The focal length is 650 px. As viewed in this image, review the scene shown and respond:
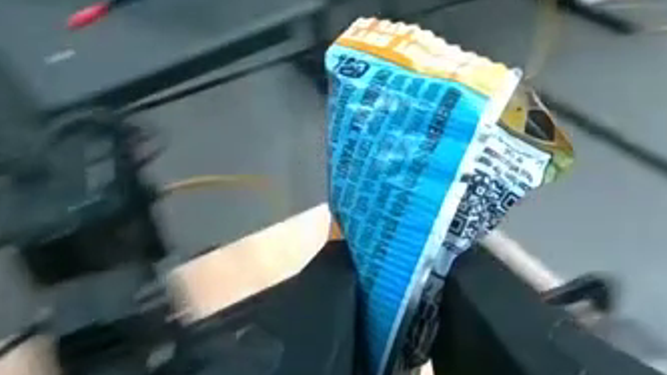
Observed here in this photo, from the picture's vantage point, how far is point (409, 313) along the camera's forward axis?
0.092 meters

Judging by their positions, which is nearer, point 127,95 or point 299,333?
point 299,333

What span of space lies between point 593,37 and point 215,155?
1809 millimetres

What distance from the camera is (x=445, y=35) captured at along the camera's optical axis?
314.5cm

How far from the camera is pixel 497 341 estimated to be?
0.070m

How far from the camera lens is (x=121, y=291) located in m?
0.364

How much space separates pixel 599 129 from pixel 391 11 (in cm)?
139.4

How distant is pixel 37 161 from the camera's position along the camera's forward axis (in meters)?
0.430

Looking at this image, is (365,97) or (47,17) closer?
(365,97)

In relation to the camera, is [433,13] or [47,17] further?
[433,13]

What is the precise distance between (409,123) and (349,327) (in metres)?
0.031

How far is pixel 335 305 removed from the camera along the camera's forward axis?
7.9 cm

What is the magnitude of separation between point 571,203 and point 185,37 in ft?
4.931

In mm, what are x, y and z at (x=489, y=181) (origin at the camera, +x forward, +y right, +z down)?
(91, 22, -1)

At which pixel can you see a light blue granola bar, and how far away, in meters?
(427,181), 0.090 meters

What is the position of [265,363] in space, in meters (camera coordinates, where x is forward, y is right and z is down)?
(0.065, -0.007, 0.017)

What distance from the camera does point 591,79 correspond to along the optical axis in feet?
8.738

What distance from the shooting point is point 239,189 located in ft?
7.619
